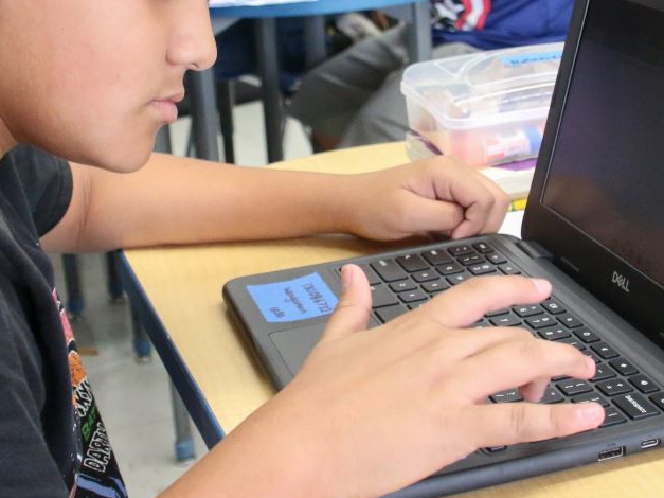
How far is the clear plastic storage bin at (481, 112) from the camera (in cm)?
124.7
